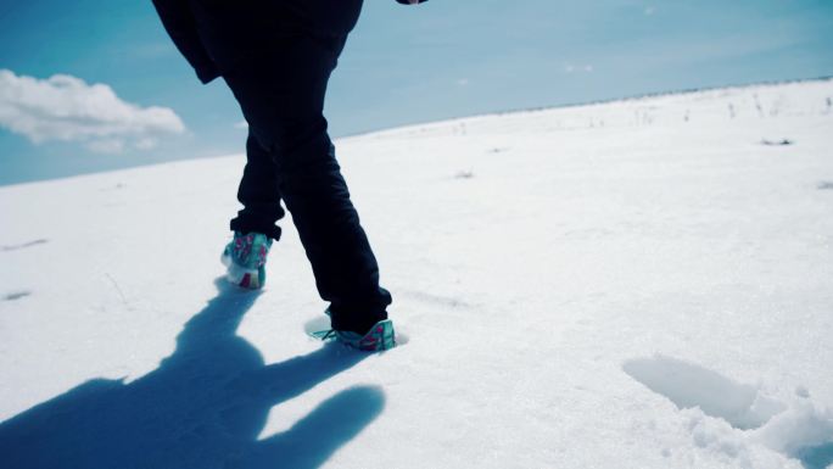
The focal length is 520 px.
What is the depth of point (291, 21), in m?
1.31
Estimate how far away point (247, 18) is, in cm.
130.1
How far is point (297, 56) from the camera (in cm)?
133.8
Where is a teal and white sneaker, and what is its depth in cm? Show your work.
Pixel: (363, 341)
Opposite edges: (313, 336), (395, 336)
Size in pixels = 395 - 313 = 82 px
True size: about 22.0 cm
Depth = focal length * true size / size in pixels = 520 * 22.0 / 82 = 139.5 cm
